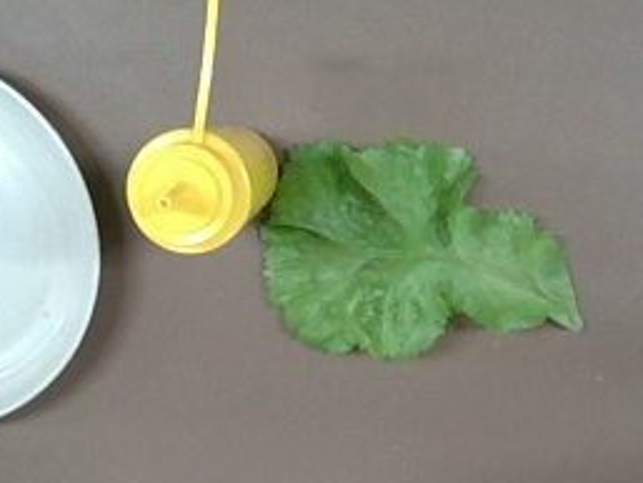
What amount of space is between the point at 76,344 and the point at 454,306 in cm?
19.6

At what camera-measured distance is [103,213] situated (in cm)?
51.8

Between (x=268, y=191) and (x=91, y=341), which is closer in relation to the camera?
(x=268, y=191)

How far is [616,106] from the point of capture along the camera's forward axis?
0.494 meters

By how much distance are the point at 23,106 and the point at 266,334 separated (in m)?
0.168

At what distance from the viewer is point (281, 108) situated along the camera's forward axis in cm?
50.6

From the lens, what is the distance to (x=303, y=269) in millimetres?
507

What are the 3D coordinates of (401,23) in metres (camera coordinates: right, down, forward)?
(0.040, -0.107, 0.497)

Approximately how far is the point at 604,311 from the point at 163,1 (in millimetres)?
277

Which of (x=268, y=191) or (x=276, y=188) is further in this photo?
(x=276, y=188)

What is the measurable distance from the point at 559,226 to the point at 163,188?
23.1 centimetres

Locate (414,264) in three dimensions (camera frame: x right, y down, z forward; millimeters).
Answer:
(47, 12, 496)

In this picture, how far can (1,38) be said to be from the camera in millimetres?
510

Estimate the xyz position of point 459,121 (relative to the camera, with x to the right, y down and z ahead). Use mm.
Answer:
(70, -60, 501)

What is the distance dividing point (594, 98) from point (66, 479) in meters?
0.351

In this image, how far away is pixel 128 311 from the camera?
0.524 meters

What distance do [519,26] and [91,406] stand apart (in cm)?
30.3

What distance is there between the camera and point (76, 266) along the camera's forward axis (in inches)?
19.97

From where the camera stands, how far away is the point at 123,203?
516mm

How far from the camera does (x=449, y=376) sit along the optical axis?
0.516 meters
